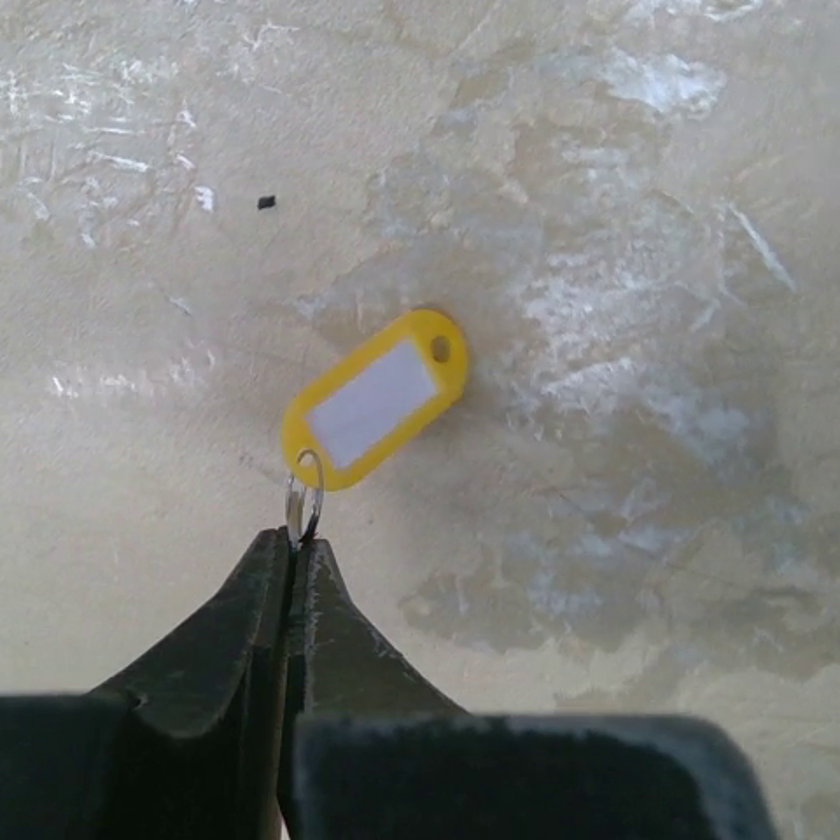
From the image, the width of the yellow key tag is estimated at 2cm.
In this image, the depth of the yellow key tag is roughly 15cm.
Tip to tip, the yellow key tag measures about 5cm.
